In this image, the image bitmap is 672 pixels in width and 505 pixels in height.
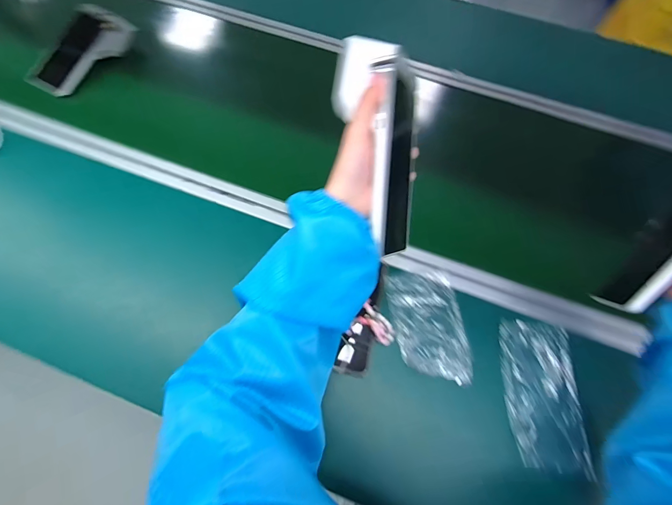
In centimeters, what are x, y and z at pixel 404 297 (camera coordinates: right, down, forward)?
(10.0, 6.6, 46.3)

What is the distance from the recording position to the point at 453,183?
1095mm

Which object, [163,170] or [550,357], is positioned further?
[163,170]

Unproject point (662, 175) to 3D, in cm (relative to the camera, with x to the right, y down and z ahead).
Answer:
(62.1, -14.5, 60.2)

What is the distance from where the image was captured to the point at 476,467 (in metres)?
0.388

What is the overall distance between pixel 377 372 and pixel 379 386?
0.018 metres

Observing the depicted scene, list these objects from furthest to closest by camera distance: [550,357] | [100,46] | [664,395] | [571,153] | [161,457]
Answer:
[571,153], [100,46], [550,357], [664,395], [161,457]

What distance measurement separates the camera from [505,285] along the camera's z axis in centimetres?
48.7

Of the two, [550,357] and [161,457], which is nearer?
[161,457]

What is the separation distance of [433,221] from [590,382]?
0.817 meters

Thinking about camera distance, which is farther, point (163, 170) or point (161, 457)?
point (163, 170)

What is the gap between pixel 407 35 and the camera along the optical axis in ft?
3.420

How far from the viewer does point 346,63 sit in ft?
0.947

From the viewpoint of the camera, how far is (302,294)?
0.260 meters

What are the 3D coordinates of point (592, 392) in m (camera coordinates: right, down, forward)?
(0.338, 0.184, 0.417)

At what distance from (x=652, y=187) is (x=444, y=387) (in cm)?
60.7

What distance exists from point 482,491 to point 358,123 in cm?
43.5

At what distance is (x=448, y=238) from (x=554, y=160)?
0.431 m

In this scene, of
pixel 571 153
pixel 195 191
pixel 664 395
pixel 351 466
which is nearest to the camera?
pixel 664 395

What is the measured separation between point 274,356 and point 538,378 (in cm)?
37.1

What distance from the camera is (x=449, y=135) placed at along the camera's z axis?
40.33 inches

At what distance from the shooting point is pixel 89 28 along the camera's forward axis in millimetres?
616

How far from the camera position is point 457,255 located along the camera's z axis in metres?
1.176
